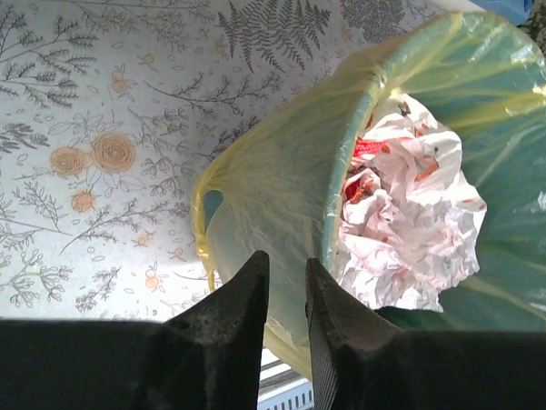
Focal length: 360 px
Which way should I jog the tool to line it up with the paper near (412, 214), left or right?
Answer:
Easy: right.
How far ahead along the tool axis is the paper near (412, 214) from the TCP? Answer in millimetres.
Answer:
Approx. 96 mm.
